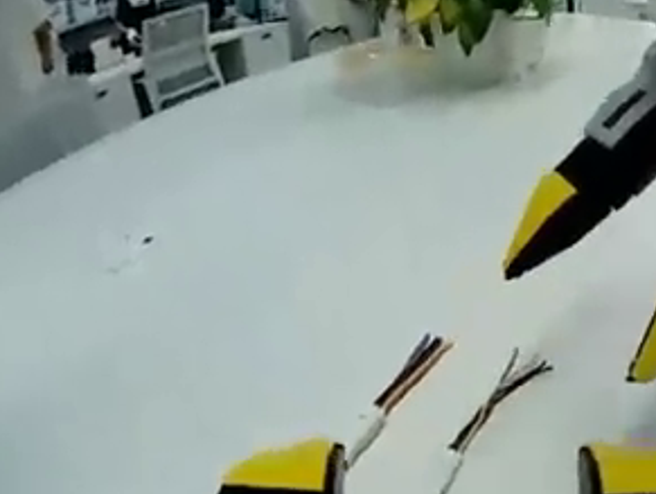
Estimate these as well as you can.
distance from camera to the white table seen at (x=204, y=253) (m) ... 0.424
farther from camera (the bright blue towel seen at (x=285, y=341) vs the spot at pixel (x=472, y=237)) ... not in the image
